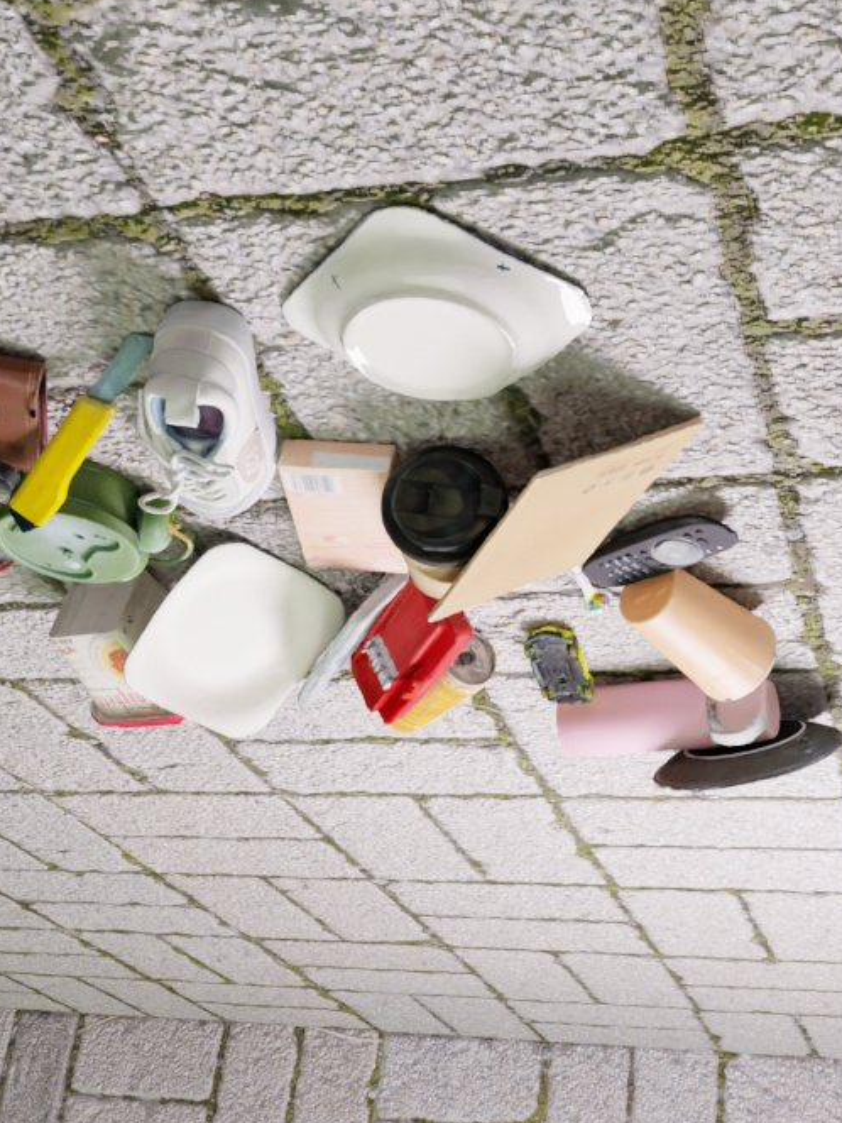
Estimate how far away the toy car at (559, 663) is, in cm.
139.2
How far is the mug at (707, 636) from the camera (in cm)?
125.3
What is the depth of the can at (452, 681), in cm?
142.9
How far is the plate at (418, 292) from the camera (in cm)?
97.2
